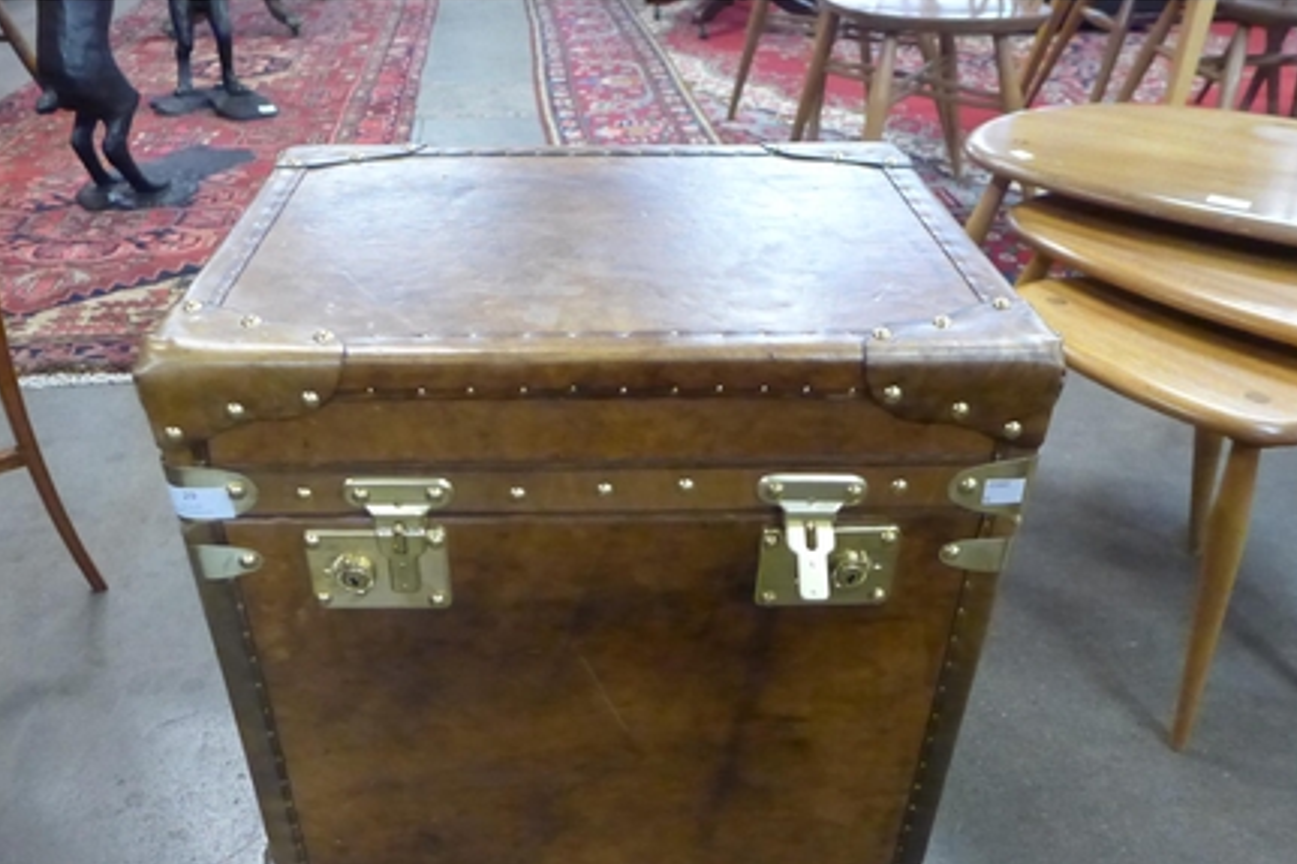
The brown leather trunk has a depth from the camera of 85.8 centimetres.
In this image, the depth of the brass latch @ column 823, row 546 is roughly 84.0 centimetres.
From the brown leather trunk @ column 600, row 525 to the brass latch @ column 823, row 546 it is 13.9 centimetres.
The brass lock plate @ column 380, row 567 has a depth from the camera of 86.0 centimetres.
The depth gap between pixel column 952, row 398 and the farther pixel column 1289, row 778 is 36.7 centimetres.
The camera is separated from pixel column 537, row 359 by 80.0 centimetres.
